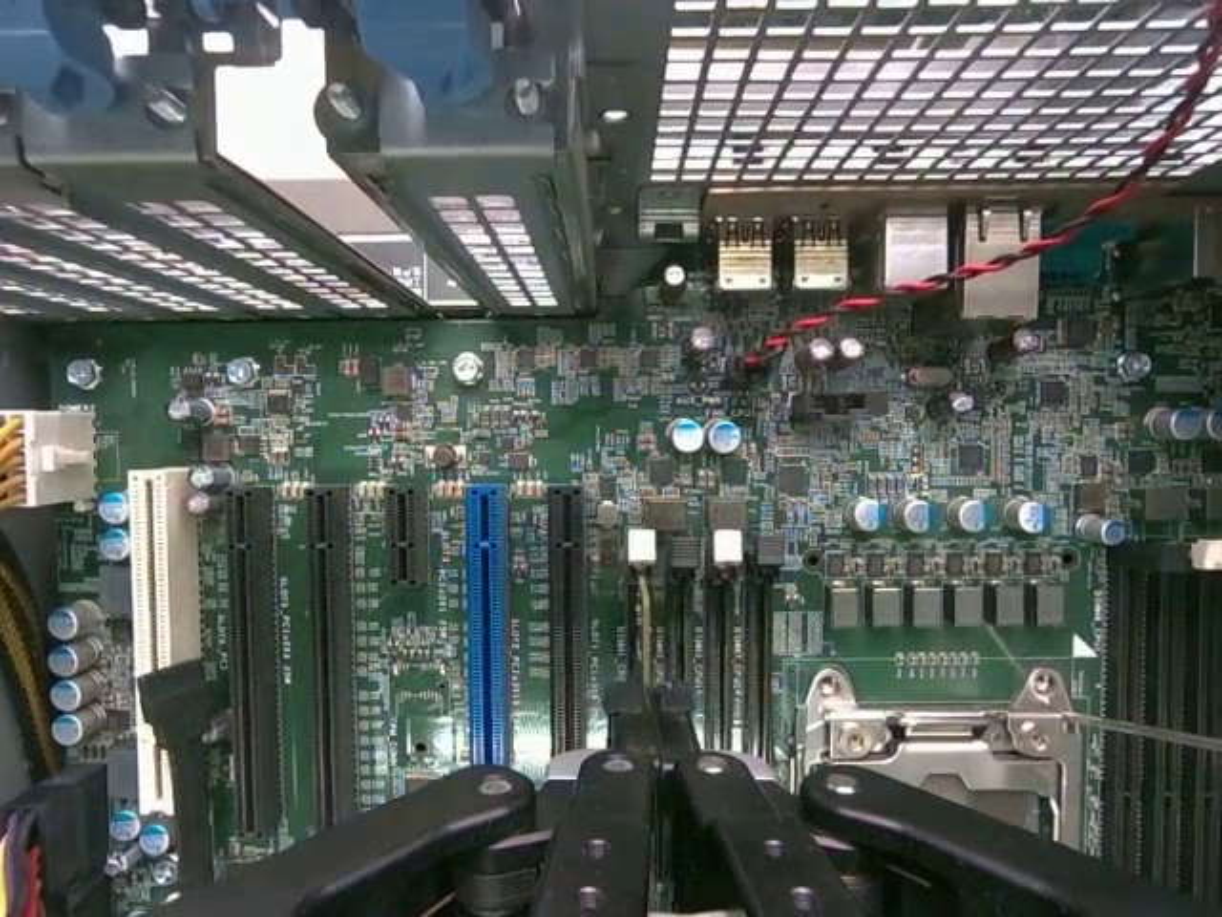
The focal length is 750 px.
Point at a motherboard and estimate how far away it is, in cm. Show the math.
Position in the image: (430, 530)
Edge pixels: (64, 592), (1104, 549)
Apparent size = √((1104 - 64)² + (592 - 549)²) = 1041 px
Actual size ≈ 27.3 cm
Distance = focal length × actual size / apparent size = 750 × 27.3 / 1041 = 19.7 cm
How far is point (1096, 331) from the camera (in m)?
0.191
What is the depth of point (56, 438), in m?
0.180
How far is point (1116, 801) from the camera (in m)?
0.194
